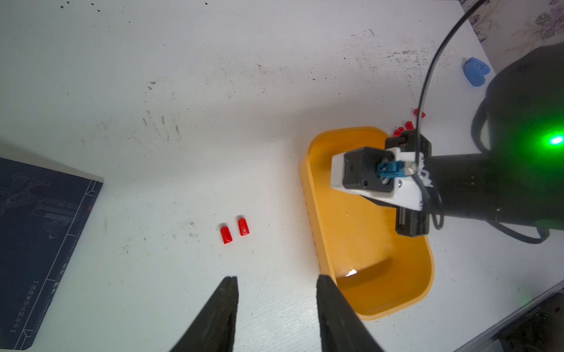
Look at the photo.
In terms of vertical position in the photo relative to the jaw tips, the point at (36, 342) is further down.
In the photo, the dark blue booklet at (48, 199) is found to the left of the gripper.
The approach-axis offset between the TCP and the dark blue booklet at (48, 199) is 14 centimetres.
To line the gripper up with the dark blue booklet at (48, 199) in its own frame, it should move 29 centimetres to the left and 5 centimetres down.
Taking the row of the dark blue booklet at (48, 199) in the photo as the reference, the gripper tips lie below it.
